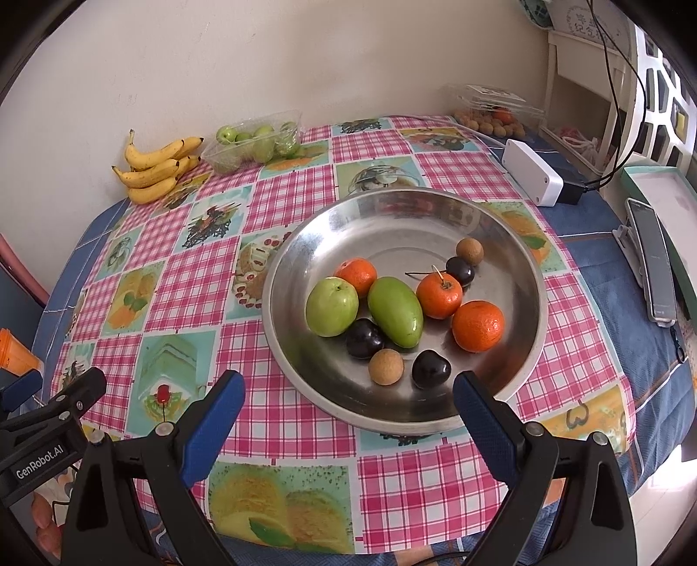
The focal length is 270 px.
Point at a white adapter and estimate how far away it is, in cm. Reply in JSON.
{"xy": [532, 171], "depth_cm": 25.5}
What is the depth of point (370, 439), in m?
0.163
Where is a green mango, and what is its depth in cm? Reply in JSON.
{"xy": [395, 311], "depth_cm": 18.2}
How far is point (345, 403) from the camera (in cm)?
16.0
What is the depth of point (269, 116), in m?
0.424
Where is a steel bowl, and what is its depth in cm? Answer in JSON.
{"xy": [392, 217], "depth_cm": 26.7}
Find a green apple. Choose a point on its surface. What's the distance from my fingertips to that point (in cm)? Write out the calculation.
Where the fingertips would meet: pixel (349, 372), depth ≈ 12.9 cm
Green apple: pixel (332, 306), depth ≈ 17.6 cm
Forward = object depth - fingertip depth = 17.6 - 12.9 = 4.7 cm
Right of the fingertips ≈ -1.1 cm
Down from the fingertips ≈ -3.2 cm
Total distance = √(forward² + right² + down²) = √(4.7² + (-1.1)² + (-3.2)²) = 5.8 cm
